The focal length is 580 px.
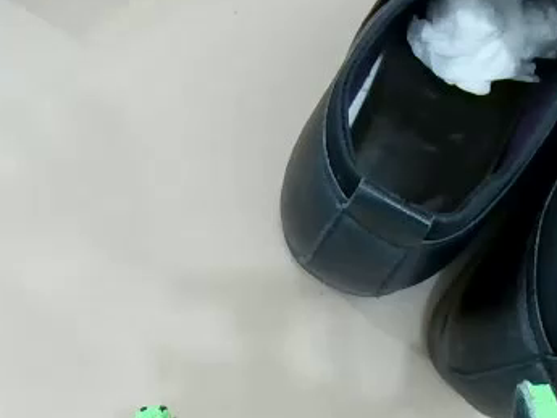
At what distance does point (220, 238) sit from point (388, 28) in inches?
4.36

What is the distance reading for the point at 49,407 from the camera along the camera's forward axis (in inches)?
9.14

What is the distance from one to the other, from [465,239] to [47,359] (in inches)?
7.06

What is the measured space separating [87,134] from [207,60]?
0.064 metres

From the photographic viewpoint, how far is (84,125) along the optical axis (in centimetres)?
25.8

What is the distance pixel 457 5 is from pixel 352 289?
0.407ft

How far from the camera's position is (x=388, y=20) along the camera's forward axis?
0.668ft

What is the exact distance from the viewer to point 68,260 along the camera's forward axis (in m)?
0.245

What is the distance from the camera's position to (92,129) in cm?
25.8

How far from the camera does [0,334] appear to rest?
0.238 metres

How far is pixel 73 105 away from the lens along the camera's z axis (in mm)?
260

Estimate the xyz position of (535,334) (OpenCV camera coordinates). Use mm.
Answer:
(78, 37, 163)

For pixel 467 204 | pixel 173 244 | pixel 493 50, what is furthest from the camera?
pixel 173 244

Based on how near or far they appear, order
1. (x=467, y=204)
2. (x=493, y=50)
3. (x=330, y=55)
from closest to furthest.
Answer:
(x=467, y=204) → (x=493, y=50) → (x=330, y=55)

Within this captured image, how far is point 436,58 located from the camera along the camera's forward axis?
9.24 inches

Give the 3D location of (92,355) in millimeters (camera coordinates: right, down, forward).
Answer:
(-81, 61, 238)

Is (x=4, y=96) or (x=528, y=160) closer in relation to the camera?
(x=528, y=160)

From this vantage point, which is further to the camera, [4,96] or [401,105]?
[4,96]

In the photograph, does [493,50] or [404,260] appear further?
[493,50]

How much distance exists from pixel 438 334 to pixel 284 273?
70mm

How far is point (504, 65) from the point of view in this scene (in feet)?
0.741

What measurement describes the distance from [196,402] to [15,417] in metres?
0.084

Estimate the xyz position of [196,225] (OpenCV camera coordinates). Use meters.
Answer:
(-0.036, 0.007, 0.251)
